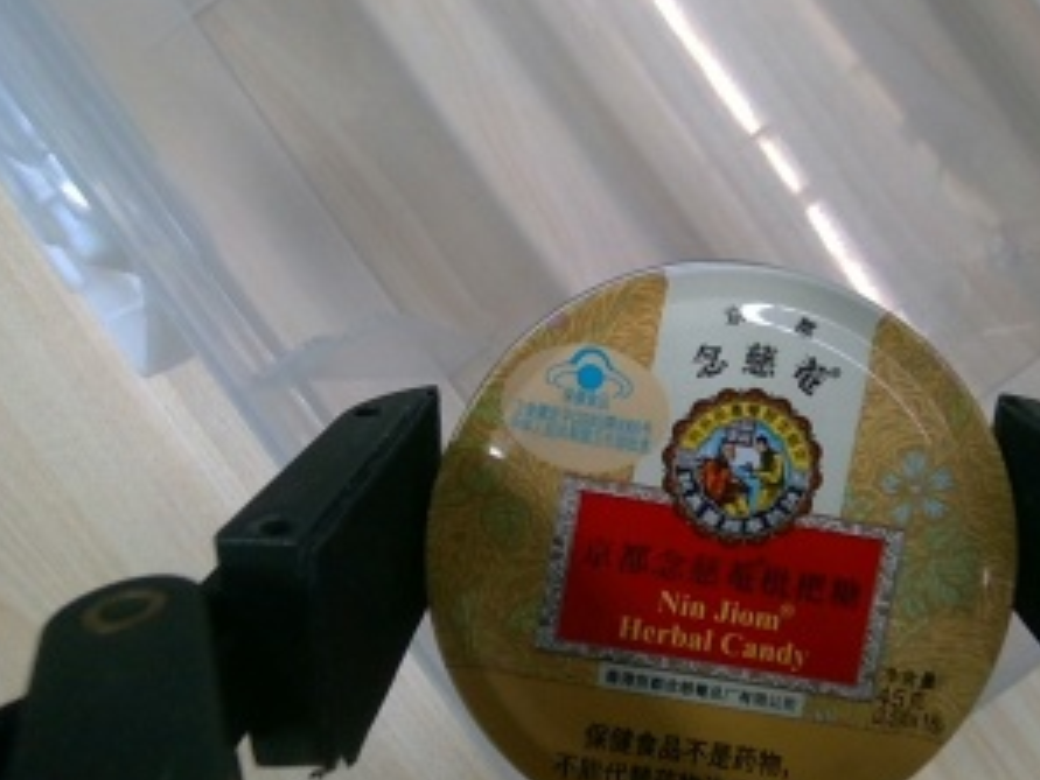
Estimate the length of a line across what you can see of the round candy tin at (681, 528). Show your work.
Physical size ≈ 6.3 cm
Opposite edges: (432, 525), (1013, 533)
Size in pixels = √((1013 − 432)² + (533 − 525)²) = 581 px
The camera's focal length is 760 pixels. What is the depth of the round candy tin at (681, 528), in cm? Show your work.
Distance from the camera = focal length × physical size ÷ size in pixels = 760 × 6.3 ÷ 581 = 8.2 cm
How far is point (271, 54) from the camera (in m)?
0.21
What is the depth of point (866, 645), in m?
0.08
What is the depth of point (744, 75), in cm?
21.1
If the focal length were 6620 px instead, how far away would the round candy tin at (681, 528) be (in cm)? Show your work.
Distance from the camera = focal length × physical size ÷ size in pixels = 6620 × 6.3 ÷ 581 = 71.8 cm
